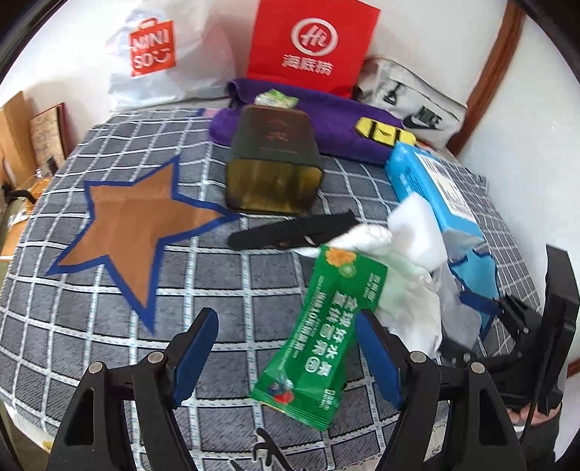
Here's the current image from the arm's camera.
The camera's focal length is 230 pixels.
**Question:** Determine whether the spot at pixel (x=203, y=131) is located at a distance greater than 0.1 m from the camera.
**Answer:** Yes

